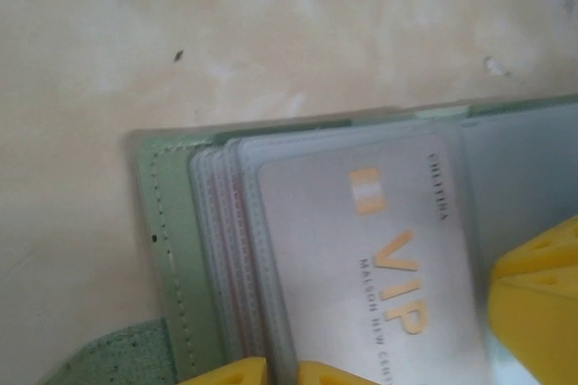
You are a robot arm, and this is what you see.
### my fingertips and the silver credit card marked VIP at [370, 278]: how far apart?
1.3 inches

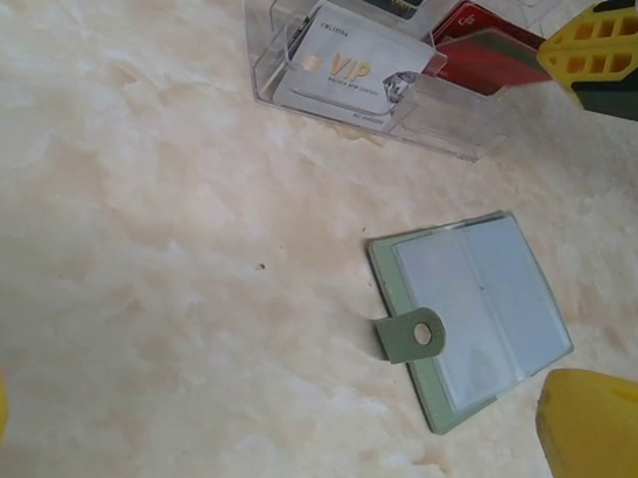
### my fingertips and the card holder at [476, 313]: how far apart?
10.1 inches

